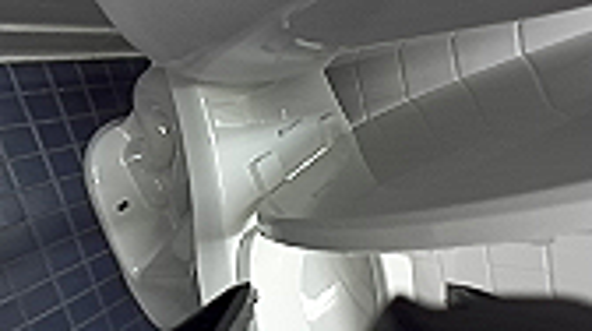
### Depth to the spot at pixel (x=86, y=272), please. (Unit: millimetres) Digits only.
594

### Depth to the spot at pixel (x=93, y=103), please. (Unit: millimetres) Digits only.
623

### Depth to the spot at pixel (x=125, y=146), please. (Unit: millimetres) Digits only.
626

